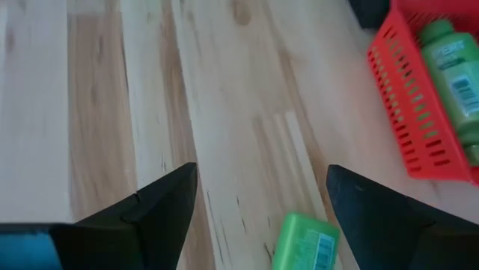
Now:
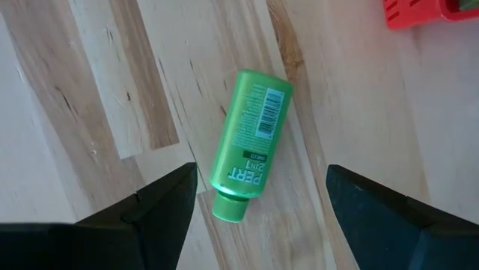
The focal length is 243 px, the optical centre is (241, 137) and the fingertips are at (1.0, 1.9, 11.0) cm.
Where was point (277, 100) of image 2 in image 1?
[329, 247]
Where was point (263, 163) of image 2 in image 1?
out of view
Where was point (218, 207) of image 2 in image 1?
out of view
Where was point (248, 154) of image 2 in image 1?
out of view
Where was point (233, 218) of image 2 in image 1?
out of view
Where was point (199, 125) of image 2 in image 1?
[241, 264]
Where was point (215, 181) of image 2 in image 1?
out of view
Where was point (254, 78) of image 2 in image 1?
[305, 222]
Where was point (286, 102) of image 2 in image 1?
[335, 247]
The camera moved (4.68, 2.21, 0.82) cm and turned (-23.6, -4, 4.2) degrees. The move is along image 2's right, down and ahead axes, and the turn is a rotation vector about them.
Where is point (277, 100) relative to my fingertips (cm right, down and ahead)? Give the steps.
In image 1: (329, 247)
Lens distortion: small
Corrected for the turn = (329, 247) rotated by (23.6, 4, -4.2) degrees = (344, 135)
Disparity in x = 344 − 277 = 67 px
Pixels from centre = 344 − 241 = 103 px
Depth = (focal length × move right − pixels from centre × move ahead) ÷ disparity = (243 × 4.68 − 103 × 0.82) ÷ 67 = (1137.24 − 84.46) ÷ 67 = 1052.78 ÷ 67 = 15.7 cm
Right of the camera = (x − centre x) × depth ÷ focal length = (277 − 241) × 15.7 ÷ 243 = 2.3 cm
Down from the camera = (y − centre y) × depth ÷ focal length = (100 − 137) × 15.7 ÷ 243 = -2.4 cm
Offset = (right, down, depth) − fingertips = (2.3, -2.4, 15.7) − (1.0, 1.9, 11.0) = (1.3, -4.3, 4.7) cm
Between the fingers? no
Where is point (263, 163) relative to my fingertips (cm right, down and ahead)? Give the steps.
In image 1: out of view, so can't triangulate
Depth ≈ 15.9 cm
Right of the camera = (x − centre x) × depth ÷ focal length = (263 − 241) × 15.9 ÷ 243 = 1.4 cm
Down from the camera = (y − centre y) × depth ÷ focal length = (163 − 137) × 15.9 ÷ 243 = 1.7 cm
Offset = (right, down, depth) − fingertips = (1.4, 1.7, 15.9) − (1.0, 1.9, 11.0) = (0.4, -0.2, 4.9) cm
Between the fingers? no
